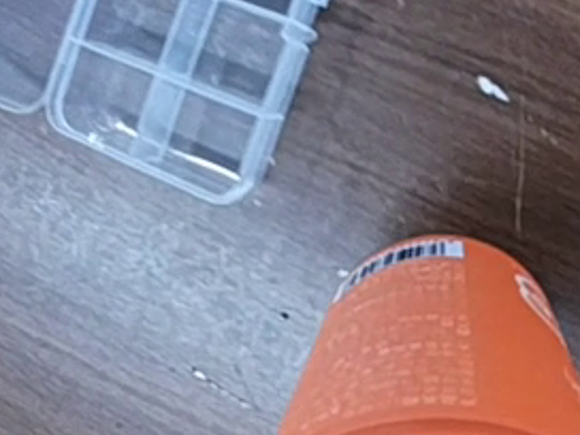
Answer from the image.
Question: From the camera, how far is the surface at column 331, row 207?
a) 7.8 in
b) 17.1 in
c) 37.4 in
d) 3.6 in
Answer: a

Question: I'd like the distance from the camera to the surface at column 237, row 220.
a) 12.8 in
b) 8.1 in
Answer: b

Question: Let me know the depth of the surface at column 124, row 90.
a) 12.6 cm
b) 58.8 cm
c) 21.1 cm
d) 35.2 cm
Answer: c

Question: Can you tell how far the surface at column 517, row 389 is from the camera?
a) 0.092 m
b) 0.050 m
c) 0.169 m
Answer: a

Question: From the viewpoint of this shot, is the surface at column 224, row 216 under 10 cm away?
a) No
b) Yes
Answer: a

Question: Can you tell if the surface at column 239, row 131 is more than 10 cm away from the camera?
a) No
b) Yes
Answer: b

